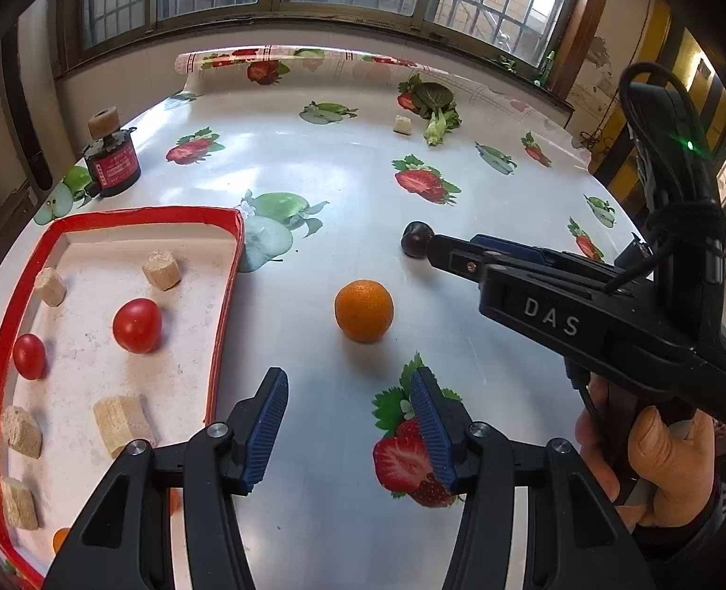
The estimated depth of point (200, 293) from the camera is 170 mm.
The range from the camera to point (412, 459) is 143 mm.
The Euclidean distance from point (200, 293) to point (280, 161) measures 168 mm.
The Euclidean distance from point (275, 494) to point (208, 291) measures 132 mm.
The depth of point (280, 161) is 266 mm.
